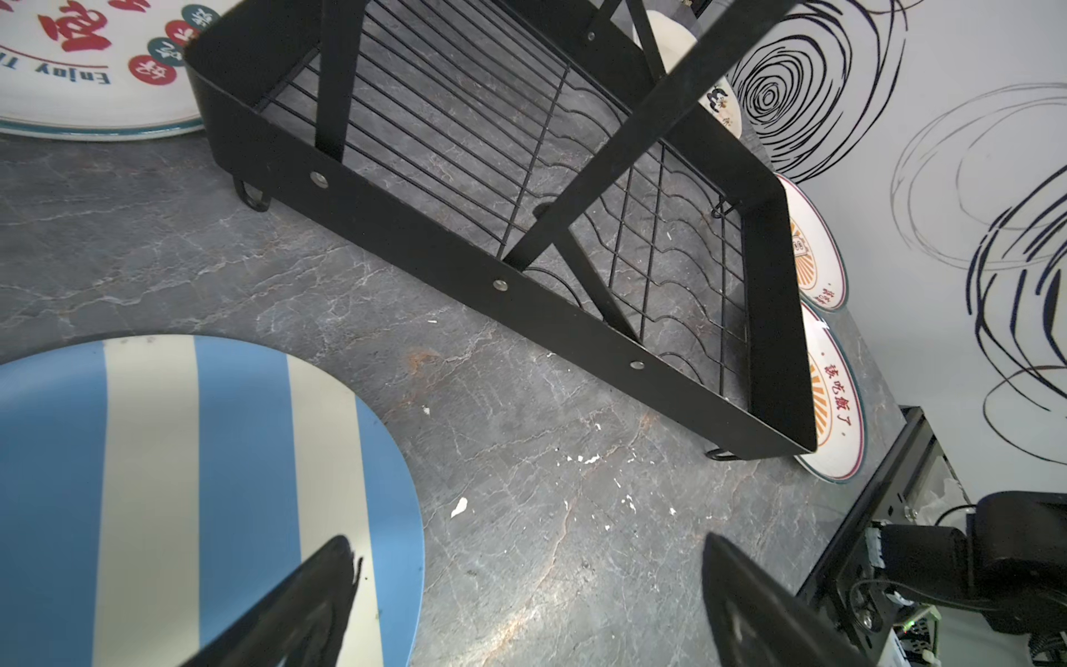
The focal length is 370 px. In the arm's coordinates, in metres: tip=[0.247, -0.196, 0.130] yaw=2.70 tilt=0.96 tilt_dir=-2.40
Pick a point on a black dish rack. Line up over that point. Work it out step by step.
Black dish rack: at (479, 135)
Going straight down, the gripper lands at: (417, 530)
Error right in the picture ≈ 0.017 m
Error up in the picture ≈ 0.255 m
Picture right, in the arm's axes = (cos(yaw), sin(yaw)) = (cos(2.70), sin(2.70)) = (-0.904, 0.427)
Picture up, in the arm's axes = (-sin(yaw), cos(yaw)) = (-0.427, -0.904)
Move = error right * picture right + error up * picture up = 0.017 * (-0.904, 0.427) + 0.255 * (-0.427, -0.904) = (-0.124, -0.223) m
New position = tip + move = (0.247, -0.196) + (-0.124, -0.223) = (0.123, -0.419) m
Length of the move = sqrt((-0.124)^2 + (-0.223)^2) = 0.255 m
Lined up already (within 0.02 m)? 0.255 >= 0.02, so no
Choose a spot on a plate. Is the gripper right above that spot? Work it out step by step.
Plate: at (190, 457)
Going straight down, the gripper lands at: (417, 530)
Error right in the picture ≈ -0.099 m
Error up in the picture ≈ 0.029 m
Picture right, in the arm's axes = (cos(yaw), sin(yaw)) = (cos(2.70), sin(2.70)) = (-0.904, 0.427)
Picture up, in the arm's axes = (-sin(yaw), cos(yaw)) = (-0.427, -0.904)
Move = error right * picture right + error up * picture up = -0.099 * (-0.904, 0.427) + 0.029 * (-0.427, -0.904) = (0.077, -0.068) m
New position = tip + move = (0.247, -0.196) + (0.077, -0.068) = (0.324, -0.264) m
Length of the move = sqrt(0.077^2 + (-0.068)^2) = 0.103 m
Lined up (within 0.02 m)? 0.103 >= 0.02, so no
